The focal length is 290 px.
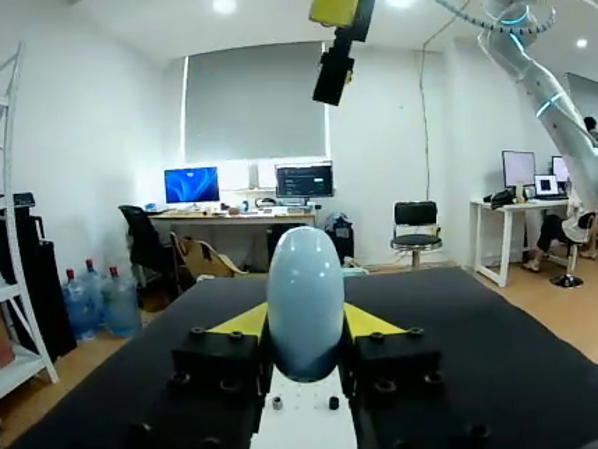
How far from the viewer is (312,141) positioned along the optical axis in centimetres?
277.2

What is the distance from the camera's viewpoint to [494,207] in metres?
1.946

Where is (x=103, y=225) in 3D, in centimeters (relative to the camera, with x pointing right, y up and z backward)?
(-165.7, -4.6, -210.4)

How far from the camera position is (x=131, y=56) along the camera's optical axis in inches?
88.11

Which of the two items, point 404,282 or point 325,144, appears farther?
point 325,144

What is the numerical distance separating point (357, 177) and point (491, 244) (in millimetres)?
1477

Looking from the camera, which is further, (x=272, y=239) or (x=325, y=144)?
(x=325, y=144)

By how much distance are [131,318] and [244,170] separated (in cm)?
179.6

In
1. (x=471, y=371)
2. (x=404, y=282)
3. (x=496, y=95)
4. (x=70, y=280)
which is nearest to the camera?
(x=471, y=371)

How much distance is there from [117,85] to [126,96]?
158mm

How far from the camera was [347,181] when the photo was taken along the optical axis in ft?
9.094

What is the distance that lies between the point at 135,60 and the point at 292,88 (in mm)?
1685

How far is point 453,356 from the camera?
0.333 meters

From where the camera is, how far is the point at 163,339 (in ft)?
1.392

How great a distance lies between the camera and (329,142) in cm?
275.0

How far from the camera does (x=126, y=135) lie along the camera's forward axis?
2.352m

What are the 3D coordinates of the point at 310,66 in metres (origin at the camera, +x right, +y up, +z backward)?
(0.109, 1.604, -2.681)
